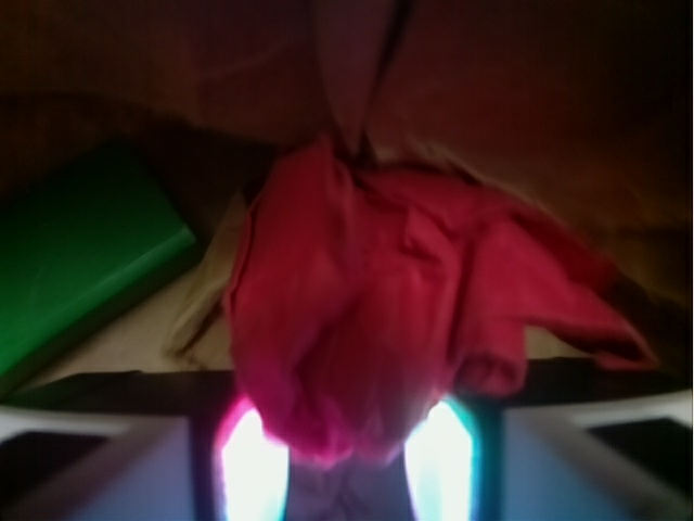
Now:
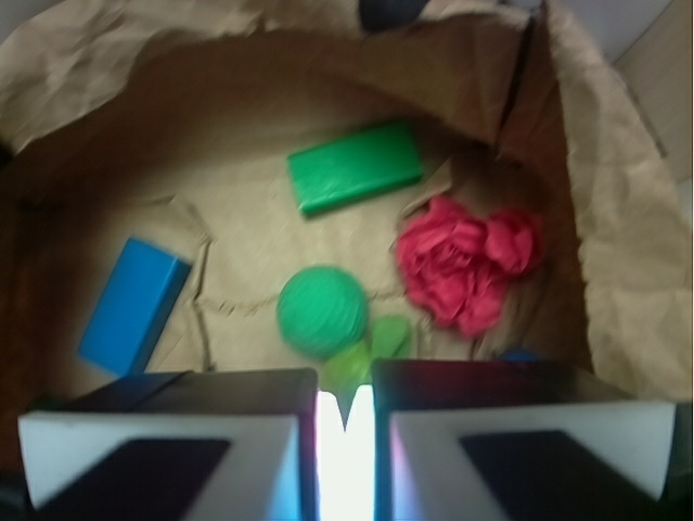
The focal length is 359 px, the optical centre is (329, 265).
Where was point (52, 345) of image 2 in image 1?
out of view
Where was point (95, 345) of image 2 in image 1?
out of view
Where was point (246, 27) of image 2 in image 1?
out of view
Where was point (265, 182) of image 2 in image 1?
out of view
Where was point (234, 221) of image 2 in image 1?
out of view
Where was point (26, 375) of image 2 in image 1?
out of view
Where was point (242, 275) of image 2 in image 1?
out of view
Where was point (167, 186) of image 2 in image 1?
out of view
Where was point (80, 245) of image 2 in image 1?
out of view
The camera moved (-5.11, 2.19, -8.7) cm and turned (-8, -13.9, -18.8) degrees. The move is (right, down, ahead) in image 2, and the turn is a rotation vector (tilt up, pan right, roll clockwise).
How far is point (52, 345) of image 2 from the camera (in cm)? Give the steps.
Same point in image 1: out of view, so can't triangulate
Estimated depth ~ 18.0 cm
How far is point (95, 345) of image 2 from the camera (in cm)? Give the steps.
Same point in image 1: out of view, so can't triangulate
Estimated depth ~ 16.7 cm
